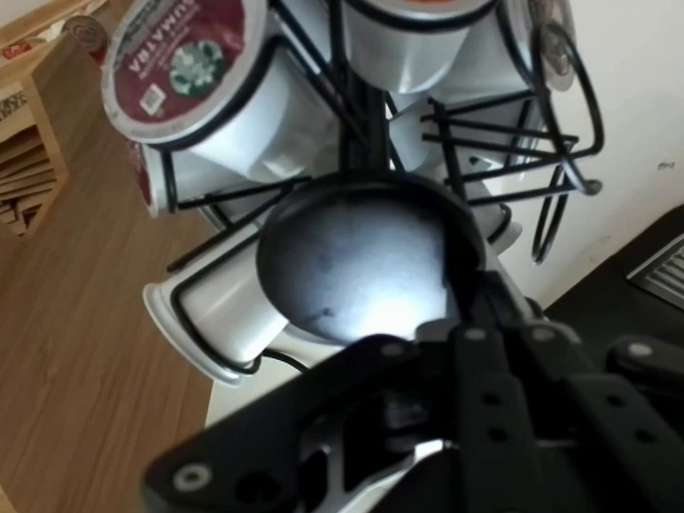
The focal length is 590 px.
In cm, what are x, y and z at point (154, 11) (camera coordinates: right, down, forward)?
(-5.3, -7.0, 17.0)

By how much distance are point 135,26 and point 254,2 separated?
4.2 cm

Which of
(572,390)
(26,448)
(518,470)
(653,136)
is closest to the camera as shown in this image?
(518,470)

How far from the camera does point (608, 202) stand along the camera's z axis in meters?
0.582

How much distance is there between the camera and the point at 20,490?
0.220 metres

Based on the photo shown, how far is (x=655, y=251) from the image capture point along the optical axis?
588mm

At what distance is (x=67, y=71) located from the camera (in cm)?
31.9

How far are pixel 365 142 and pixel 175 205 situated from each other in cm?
6.2

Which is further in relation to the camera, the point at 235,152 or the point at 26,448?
the point at 26,448

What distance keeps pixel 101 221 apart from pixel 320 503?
0.798ft

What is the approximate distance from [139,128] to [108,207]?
167 millimetres

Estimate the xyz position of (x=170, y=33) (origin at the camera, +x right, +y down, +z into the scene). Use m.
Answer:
(-0.047, -0.062, 0.165)

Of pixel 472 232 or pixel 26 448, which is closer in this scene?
pixel 472 232

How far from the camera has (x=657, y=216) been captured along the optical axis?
0.593 m

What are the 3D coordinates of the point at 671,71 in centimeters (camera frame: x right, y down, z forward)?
(27.8, -15.6, 48.4)

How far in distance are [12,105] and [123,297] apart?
124 millimetres

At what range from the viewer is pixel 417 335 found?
140 mm

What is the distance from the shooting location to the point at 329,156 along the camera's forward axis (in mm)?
175

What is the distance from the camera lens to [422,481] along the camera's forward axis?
0.088 m

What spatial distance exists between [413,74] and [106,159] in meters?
0.226

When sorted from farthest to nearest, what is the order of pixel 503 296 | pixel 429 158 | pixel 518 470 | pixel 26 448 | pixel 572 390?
pixel 26 448
pixel 429 158
pixel 503 296
pixel 572 390
pixel 518 470

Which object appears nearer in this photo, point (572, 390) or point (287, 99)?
point (572, 390)

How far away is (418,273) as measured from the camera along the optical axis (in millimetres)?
166
